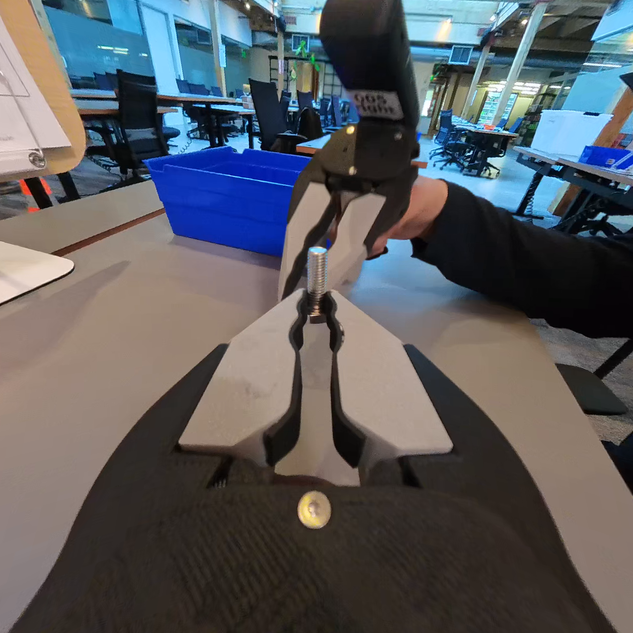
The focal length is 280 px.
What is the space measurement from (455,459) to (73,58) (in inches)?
281.23

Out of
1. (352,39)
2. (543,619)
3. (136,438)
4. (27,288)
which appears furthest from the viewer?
(27,288)

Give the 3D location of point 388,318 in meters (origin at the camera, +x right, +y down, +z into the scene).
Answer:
(0.081, 0.002, 0.307)

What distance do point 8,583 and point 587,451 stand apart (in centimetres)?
34.5

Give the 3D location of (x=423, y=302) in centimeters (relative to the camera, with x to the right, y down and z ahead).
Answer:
(13.3, -1.8, 33.9)

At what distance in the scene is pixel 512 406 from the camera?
0.23 m

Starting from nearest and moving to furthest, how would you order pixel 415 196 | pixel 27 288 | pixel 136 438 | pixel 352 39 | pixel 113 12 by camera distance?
pixel 136 438
pixel 352 39
pixel 415 196
pixel 27 288
pixel 113 12

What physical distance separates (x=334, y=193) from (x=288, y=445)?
21.1 centimetres

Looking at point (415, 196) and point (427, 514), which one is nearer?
point (427, 514)

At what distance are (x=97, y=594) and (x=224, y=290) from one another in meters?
0.30

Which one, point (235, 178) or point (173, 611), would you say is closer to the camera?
point (173, 611)

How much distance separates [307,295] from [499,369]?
22.2 centimetres

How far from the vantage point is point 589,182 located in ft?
6.17

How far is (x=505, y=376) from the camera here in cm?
25.2

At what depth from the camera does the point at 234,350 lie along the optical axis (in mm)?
92

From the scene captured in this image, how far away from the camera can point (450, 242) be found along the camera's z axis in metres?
0.30

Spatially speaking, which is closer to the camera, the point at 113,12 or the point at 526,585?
the point at 526,585

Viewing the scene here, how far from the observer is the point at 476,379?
0.25 metres

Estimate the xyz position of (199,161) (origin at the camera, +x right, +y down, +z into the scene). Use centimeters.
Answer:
(-19.4, -25.7, 45.9)

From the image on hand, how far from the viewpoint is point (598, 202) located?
181.4 cm

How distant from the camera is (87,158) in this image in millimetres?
3748

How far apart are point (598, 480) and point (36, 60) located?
0.57 meters

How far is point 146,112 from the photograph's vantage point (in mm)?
2449
